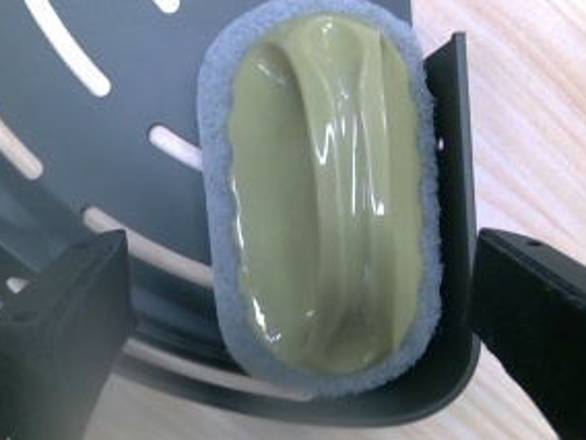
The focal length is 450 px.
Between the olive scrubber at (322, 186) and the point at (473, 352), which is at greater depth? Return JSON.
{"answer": "point at (473, 352)"}

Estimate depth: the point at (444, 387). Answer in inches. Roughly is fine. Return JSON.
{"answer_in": 6}

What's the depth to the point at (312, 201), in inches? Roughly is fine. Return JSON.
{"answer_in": 5}

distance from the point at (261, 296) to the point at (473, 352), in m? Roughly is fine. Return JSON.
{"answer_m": 0.07}

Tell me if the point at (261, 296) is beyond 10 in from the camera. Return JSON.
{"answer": false}

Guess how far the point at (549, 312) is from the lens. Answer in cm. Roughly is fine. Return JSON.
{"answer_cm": 8}

